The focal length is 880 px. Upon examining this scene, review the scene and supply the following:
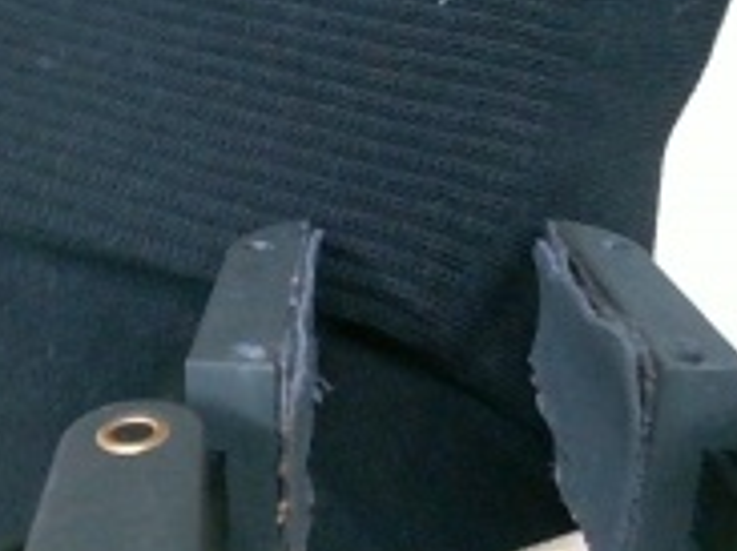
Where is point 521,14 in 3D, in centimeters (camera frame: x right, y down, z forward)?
(2.2, -3.7, 12.4)

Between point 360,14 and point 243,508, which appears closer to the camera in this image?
point 243,508

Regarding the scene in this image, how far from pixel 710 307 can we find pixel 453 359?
0.036m

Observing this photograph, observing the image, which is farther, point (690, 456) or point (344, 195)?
point (344, 195)

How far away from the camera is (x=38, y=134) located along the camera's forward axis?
4.87 inches

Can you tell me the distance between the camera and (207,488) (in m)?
0.065

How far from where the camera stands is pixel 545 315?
92 millimetres

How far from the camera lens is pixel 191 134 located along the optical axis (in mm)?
123

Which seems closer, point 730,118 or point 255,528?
point 255,528

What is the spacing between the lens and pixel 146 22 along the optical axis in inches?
5.07

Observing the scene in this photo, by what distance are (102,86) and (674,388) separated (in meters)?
0.092

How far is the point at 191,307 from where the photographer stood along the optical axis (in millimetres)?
101

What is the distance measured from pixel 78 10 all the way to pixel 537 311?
0.083 m

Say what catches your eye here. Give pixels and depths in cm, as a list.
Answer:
- folded black sock (163,98): 12.5 cm

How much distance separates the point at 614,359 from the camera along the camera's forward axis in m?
0.076

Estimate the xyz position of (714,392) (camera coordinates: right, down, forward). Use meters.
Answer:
(0.027, 0.009, 0.070)

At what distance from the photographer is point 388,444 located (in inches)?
4.41

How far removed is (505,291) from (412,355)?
1.3 cm
